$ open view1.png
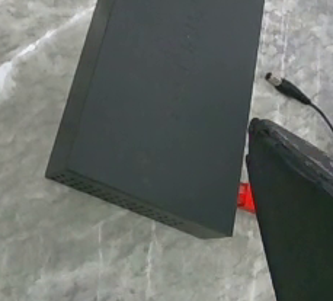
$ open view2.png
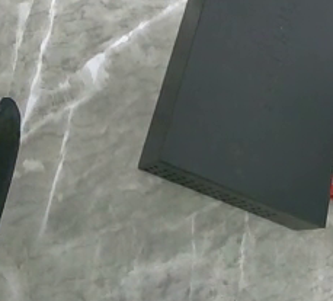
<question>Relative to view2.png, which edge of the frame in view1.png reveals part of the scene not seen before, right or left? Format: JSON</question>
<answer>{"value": "right"}</answer>
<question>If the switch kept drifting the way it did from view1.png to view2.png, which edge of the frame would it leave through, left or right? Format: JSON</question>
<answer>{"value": "right"}</answer>
